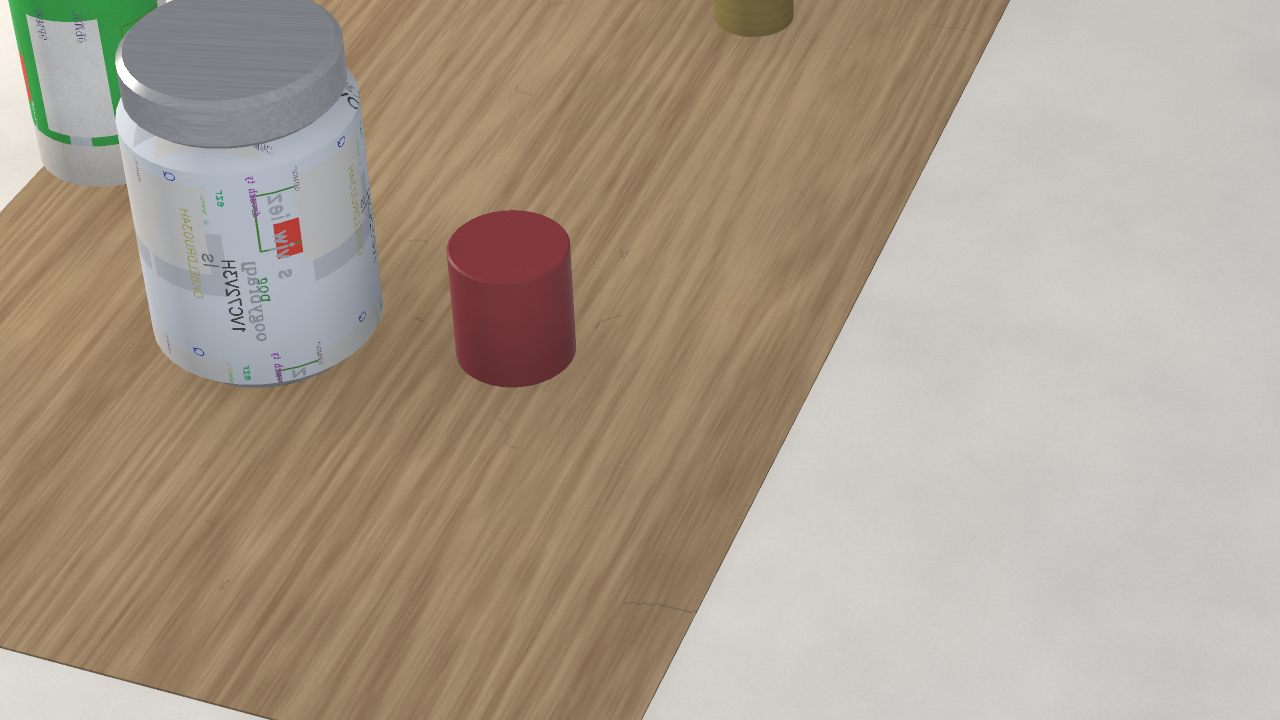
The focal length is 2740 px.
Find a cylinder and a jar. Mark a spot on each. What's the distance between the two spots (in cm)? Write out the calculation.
Cylinder: at (512, 298), depth ≈ 74.4 cm
Jar: at (248, 188), depth ≈ 71.8 cm
Gap in the image plane ≈ 7.4 cm
Depth gap = 74.4 - 71.8 = 2.6 cm
Distance = sqrt(gap in the image plane^2 + depth gap^2) = sqrt(7.4^2 + 2.6^2) = 7.8 cm
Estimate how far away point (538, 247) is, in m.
0.752
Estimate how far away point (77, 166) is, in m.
0.843
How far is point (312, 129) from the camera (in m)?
0.723
